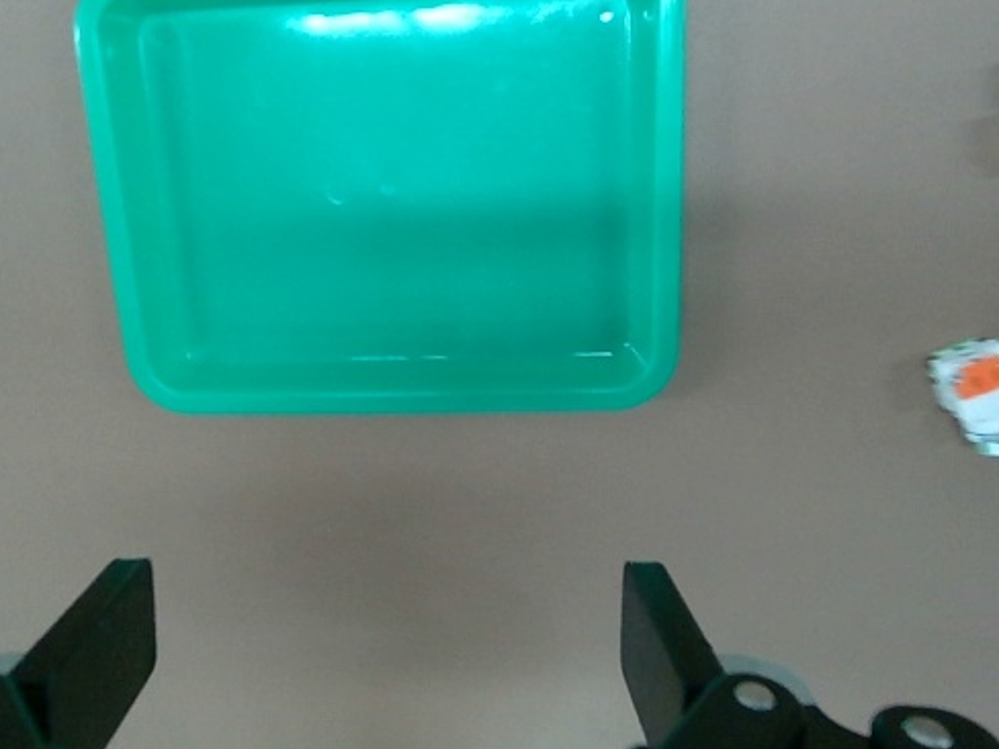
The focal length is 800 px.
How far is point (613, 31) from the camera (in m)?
0.440
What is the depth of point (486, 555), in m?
0.530
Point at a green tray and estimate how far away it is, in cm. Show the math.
Position in the image: (107, 148)
Edge pixels: (98, 183), (682, 168)
Apparent size = √((682 - 98)² + (183 - 168)²) = 584 px
True size ≈ 33.0 cm
Distance = focal length · true size / apparent size = 800 · 33.0 / 584 = 45.2 cm
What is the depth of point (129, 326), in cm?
48.1
